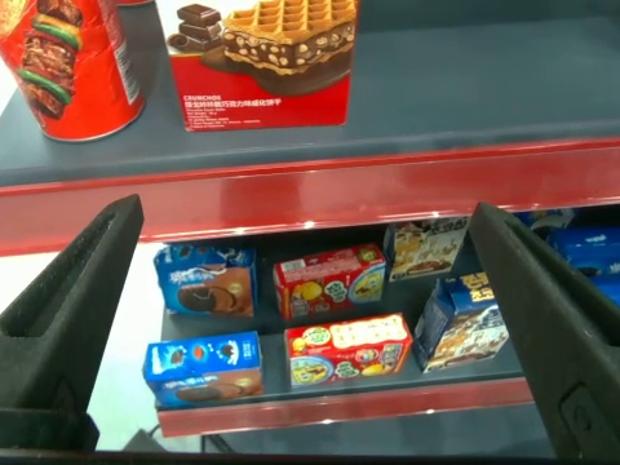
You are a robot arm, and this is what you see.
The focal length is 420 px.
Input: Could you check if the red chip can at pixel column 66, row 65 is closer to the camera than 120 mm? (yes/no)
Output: no
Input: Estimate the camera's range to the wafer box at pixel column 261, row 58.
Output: 215 mm
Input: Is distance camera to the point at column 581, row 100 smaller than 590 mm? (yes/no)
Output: yes
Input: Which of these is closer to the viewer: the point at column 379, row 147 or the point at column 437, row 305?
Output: the point at column 379, row 147
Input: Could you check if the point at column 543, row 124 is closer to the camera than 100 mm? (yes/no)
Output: no
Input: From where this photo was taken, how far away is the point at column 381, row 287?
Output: 602 mm
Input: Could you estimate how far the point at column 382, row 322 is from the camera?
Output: 515 mm
